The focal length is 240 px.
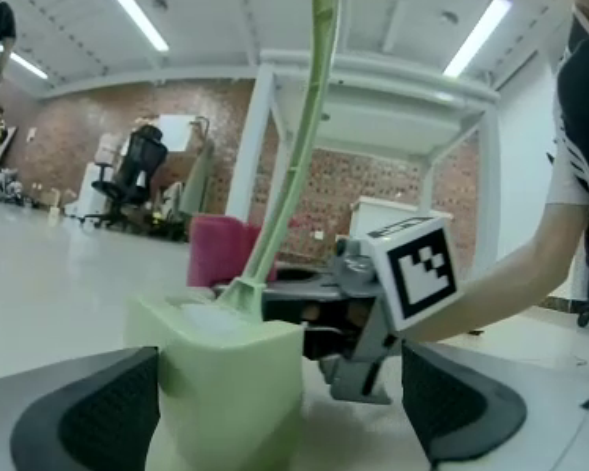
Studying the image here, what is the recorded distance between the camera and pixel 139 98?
3.127 metres

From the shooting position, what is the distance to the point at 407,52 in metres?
2.501

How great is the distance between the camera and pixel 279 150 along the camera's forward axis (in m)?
1.206

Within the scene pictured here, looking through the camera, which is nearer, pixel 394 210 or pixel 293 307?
pixel 293 307

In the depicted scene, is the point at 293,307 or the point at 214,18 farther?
the point at 214,18

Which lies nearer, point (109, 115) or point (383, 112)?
point (383, 112)

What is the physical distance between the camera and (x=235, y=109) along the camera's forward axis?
3.012 m

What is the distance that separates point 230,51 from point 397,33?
2.347m

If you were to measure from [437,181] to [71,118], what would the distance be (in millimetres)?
6322

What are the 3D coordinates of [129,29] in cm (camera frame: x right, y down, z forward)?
(-245.3, -312.2, 240.3)

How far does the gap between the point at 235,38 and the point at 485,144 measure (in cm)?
354.1

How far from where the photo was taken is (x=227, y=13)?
2257 millimetres

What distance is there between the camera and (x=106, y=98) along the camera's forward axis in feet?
10.444

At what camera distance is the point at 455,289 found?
0.163m

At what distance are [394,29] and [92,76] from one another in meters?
5.385

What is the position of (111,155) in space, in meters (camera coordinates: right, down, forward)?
(-2.746, -1.201, 2.896)

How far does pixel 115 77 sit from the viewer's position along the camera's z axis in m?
3.194

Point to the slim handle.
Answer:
(312, 77)
